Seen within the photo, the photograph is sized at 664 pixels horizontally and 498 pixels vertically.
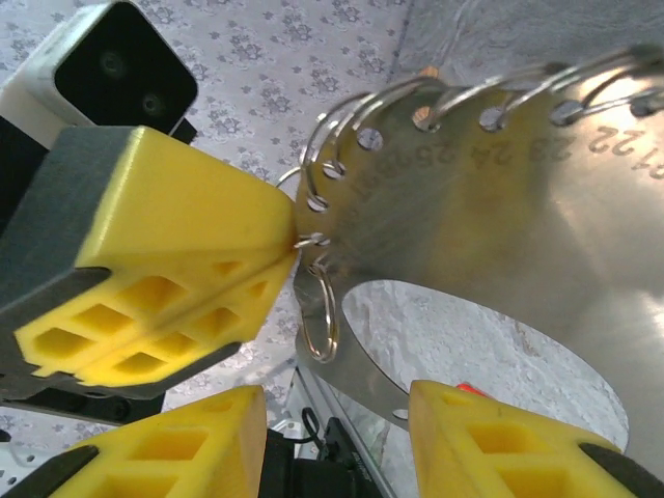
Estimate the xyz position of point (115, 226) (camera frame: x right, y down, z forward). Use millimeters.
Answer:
(-39, -4, 72)

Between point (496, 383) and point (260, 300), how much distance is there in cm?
23.5

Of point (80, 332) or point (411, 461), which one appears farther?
point (411, 461)

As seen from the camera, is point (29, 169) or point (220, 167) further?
point (29, 169)

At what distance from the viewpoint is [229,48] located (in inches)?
23.78

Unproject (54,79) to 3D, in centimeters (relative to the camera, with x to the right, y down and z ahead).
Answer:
(-8.7, -5.3, 12.5)

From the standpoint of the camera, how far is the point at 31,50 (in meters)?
0.524

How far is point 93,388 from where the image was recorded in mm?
97

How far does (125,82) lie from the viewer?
0.142m

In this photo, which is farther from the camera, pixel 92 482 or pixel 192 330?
pixel 192 330

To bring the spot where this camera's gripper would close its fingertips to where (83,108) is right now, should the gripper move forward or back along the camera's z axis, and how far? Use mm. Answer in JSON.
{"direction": "forward", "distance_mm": 40}

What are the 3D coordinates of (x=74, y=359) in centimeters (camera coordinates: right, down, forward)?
(-5.6, 2.4, 8.6)

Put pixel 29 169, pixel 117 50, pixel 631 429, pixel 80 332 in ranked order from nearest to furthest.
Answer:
pixel 80 332, pixel 29 169, pixel 117 50, pixel 631 429

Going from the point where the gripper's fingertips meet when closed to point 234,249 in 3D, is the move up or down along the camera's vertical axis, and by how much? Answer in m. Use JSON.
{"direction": "up", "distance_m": 0.035}

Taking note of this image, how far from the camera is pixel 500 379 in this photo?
274mm

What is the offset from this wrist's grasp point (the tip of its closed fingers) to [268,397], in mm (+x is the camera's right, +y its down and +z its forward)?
(-114, 222, 608)

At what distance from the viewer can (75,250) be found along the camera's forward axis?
0.071 m

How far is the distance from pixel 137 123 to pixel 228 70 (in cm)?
51.8

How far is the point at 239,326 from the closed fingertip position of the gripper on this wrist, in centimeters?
3.0

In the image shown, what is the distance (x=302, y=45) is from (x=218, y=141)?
0.203m

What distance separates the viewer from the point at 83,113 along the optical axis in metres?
0.134

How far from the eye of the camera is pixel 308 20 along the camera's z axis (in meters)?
0.632

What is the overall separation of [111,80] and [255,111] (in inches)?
20.31

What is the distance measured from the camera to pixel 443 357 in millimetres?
337

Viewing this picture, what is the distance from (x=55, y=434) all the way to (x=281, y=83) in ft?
1.907

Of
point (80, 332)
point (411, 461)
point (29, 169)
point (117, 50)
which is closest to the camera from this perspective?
point (80, 332)

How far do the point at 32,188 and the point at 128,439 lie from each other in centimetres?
6.0
